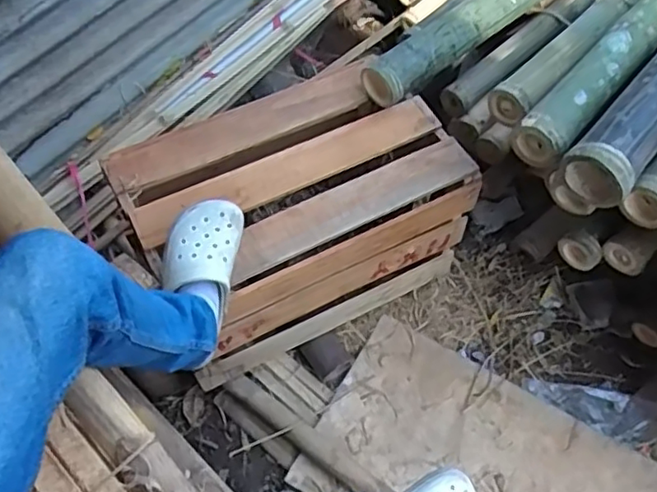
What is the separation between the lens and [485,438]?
1252mm

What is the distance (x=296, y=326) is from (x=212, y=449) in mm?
300

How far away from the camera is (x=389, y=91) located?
1.144 meters

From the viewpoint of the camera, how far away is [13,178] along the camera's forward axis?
712 millimetres

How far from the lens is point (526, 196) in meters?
1.455

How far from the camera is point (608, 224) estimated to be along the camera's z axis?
106.8cm

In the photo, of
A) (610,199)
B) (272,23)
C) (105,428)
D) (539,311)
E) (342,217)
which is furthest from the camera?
(272,23)

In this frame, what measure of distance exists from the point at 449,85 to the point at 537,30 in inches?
8.83

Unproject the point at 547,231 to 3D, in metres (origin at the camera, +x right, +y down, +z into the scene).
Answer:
(0.498, -0.033, 1.429)

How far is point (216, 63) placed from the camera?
1.541m

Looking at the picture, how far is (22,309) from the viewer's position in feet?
1.567

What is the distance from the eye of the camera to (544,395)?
51.36 inches

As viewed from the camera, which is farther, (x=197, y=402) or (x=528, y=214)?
(x=528, y=214)

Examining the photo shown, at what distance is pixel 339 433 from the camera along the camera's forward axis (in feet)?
4.097

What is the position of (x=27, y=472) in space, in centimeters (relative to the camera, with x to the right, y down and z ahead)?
(-22.1, 16.7, 46.3)

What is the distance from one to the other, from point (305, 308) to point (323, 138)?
1.044 ft

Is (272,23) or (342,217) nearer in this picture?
(342,217)

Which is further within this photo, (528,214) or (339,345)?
(528,214)

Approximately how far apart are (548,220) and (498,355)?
338mm

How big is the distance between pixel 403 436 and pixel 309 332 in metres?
0.278

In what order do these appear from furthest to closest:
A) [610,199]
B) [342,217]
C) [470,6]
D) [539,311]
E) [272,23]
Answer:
[272,23]
[539,311]
[470,6]
[342,217]
[610,199]

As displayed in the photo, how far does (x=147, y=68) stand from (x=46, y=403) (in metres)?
1.194

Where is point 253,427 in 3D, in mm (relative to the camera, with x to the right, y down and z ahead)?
(-150, 360, 1250)
